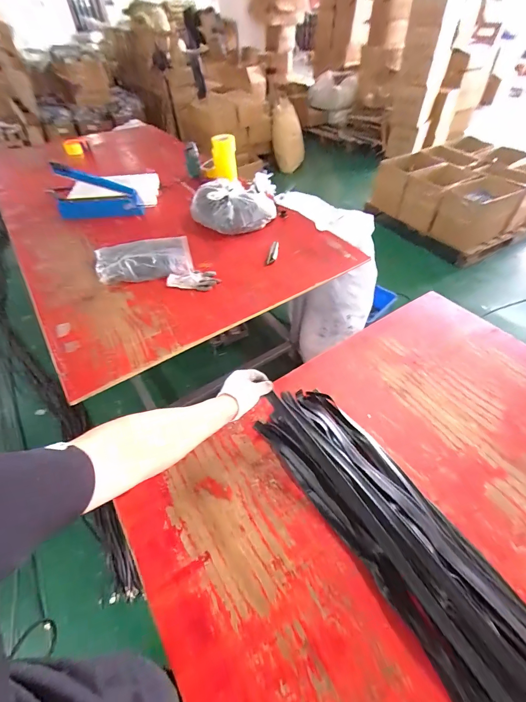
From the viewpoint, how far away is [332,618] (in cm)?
57.6

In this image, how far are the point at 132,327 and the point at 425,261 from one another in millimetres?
2030

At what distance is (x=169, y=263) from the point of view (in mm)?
1280

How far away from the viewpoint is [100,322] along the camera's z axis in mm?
1136

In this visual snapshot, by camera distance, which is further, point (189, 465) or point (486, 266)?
point (486, 266)

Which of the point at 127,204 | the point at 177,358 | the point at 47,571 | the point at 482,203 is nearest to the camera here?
the point at 47,571

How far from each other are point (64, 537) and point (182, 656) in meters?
0.98

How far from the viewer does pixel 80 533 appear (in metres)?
1.28

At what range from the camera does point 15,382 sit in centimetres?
221.4

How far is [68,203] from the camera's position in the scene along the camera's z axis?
1649 millimetres

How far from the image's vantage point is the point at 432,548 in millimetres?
610

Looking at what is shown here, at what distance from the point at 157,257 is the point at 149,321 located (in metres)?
0.31

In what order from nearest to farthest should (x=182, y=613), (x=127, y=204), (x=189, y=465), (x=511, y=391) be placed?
1. (x=182, y=613)
2. (x=189, y=465)
3. (x=511, y=391)
4. (x=127, y=204)

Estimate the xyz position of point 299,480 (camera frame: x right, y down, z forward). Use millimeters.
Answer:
(83, 296, 724)

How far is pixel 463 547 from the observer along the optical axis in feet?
2.06

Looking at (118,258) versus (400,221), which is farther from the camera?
(400,221)

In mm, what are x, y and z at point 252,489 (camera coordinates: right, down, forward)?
(-25, 316, 723)

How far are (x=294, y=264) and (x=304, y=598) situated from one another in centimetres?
106.3

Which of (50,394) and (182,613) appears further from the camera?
(50,394)

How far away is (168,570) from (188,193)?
61.23 inches

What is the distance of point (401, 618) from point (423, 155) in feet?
9.06

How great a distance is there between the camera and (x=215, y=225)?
147.1 cm

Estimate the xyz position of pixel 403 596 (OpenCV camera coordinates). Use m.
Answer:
(0.259, 0.452, 0.584)
